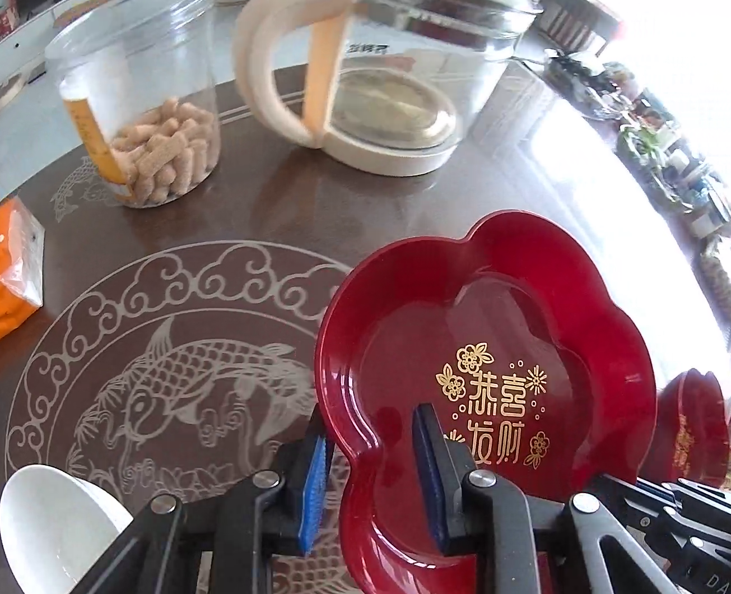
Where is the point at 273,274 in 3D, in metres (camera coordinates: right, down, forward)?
(-0.063, -0.016, 0.232)

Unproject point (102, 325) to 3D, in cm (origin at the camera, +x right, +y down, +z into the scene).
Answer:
(-18.7, 1.5, 19.2)

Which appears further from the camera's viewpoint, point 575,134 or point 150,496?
point 575,134

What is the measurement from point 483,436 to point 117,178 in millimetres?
285

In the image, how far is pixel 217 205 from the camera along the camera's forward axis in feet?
0.805

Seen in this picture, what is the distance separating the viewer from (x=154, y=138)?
0.625 ft

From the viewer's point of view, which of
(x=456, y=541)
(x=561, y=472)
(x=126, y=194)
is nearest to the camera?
(x=456, y=541)

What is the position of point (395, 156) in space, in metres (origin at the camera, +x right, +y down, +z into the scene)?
(0.024, -0.117, 0.269)

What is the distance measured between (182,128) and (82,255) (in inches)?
5.03

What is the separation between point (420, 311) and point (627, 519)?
0.143m

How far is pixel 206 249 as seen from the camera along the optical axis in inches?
9.05

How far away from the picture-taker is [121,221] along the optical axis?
0.736ft

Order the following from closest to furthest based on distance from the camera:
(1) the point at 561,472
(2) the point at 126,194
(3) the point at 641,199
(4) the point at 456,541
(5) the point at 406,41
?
(4) the point at 456,541, (1) the point at 561,472, (5) the point at 406,41, (2) the point at 126,194, (3) the point at 641,199

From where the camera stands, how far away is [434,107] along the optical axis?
254 mm

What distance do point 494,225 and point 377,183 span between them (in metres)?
0.159

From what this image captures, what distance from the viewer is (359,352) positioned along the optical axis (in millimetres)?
146

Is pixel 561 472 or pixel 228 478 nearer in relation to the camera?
pixel 561 472

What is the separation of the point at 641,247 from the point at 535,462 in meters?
0.384

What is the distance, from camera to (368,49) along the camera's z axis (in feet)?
0.626

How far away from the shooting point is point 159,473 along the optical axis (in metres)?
0.165

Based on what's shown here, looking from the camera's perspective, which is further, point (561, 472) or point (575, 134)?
point (575, 134)

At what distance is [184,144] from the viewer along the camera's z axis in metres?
0.210

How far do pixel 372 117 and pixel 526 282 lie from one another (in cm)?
18.2
